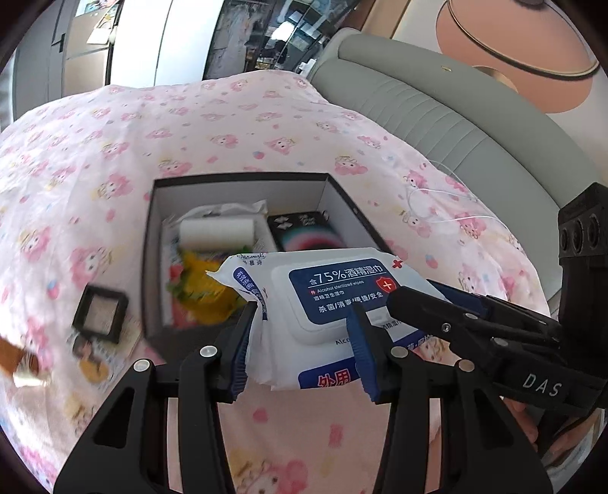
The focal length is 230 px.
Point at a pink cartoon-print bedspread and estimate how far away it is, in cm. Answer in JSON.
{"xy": [284, 441], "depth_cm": 18.8}
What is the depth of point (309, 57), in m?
1.572
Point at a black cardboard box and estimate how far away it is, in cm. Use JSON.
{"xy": [288, 192], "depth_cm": 39.6}
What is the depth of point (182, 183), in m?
0.304
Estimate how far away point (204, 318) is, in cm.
20.8
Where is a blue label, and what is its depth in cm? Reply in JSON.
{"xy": [326, 290], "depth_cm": 13.7}
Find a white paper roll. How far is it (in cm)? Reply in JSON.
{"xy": [201, 234], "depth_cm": 28.9}
